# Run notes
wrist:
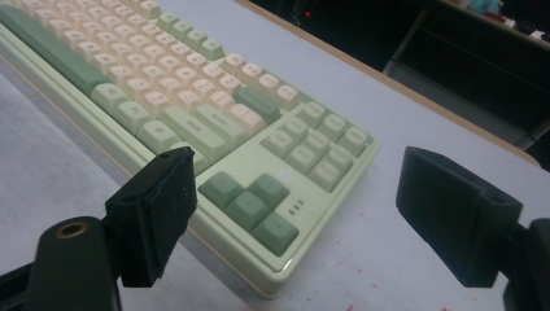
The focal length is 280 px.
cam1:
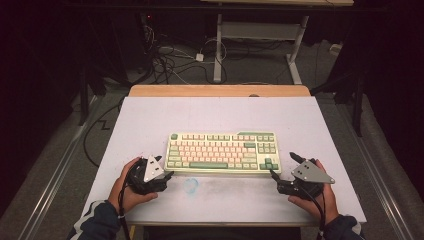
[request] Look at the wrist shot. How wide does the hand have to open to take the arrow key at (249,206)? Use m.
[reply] 0.017 m
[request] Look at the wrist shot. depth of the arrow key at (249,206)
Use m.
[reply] 0.146 m
